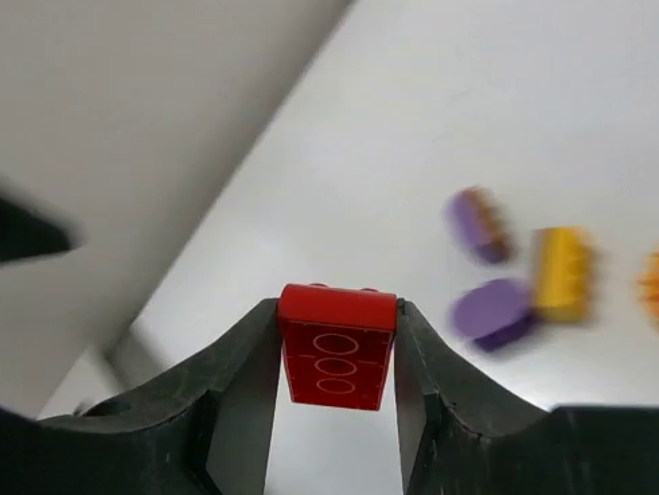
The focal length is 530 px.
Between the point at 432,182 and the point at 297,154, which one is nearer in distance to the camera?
the point at 432,182

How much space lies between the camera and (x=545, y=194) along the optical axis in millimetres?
439

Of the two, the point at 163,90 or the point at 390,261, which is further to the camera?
the point at 163,90

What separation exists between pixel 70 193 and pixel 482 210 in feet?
1.772

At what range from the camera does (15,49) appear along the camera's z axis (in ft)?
2.052

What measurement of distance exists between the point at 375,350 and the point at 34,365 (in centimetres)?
74.4

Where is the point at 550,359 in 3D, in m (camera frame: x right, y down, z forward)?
(0.160, 0.081, 0.372)

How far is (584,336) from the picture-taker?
0.365 meters

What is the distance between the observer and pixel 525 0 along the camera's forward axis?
56.8cm

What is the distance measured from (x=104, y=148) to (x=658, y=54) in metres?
0.644

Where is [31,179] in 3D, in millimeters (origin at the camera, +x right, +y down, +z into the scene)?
(-372, -85, 674)

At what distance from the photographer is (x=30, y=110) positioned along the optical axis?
0.652 meters

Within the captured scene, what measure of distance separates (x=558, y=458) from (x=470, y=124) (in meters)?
0.531

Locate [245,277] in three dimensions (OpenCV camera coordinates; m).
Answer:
(-0.100, 0.036, 0.640)

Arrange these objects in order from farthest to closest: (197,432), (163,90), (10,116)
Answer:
(163,90) > (10,116) > (197,432)

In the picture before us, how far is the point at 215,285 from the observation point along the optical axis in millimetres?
669

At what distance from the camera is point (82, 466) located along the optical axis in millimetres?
49

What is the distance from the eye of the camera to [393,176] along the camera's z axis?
564 millimetres

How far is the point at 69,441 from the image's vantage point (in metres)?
0.045

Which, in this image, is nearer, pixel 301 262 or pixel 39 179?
pixel 301 262

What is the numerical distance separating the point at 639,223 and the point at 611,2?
0.825 ft

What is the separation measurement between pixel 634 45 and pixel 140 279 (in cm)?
68.6

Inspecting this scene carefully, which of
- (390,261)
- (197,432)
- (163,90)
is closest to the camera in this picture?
(197,432)
